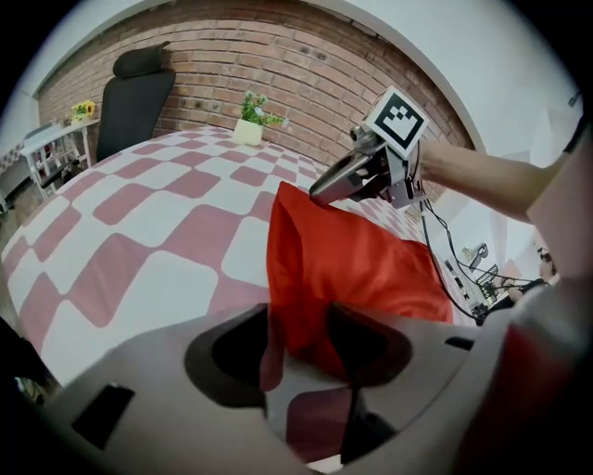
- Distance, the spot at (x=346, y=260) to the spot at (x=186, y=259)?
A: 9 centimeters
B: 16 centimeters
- B
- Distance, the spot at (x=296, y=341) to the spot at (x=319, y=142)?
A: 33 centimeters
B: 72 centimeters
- B
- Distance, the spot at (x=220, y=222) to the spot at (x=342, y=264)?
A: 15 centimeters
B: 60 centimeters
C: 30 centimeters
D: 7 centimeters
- A
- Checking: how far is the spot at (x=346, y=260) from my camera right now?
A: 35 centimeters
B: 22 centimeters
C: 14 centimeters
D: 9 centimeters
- C
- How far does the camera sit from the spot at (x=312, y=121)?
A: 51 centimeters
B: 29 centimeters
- A
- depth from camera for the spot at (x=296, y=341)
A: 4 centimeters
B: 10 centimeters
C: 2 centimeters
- B
